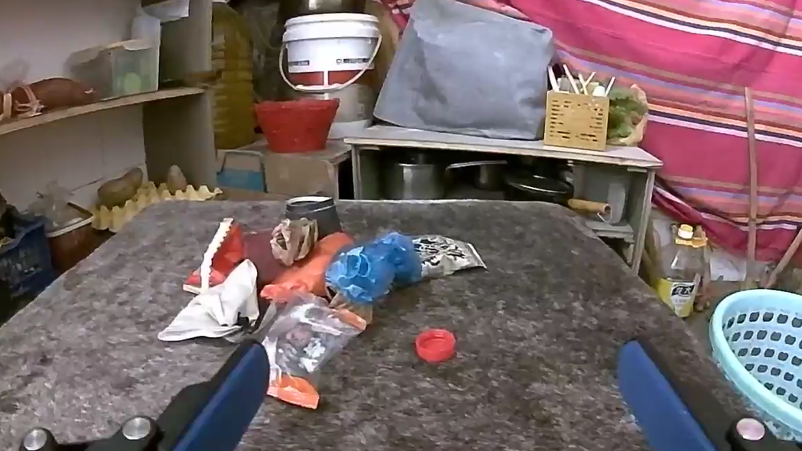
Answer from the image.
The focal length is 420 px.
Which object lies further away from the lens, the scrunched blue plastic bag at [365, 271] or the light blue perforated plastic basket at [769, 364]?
The light blue perforated plastic basket.
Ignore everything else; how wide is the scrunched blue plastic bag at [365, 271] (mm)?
45 millimeters.
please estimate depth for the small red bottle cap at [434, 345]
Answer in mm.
329 millimeters.
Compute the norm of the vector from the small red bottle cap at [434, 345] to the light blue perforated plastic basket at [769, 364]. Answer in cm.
43.3 centimeters.
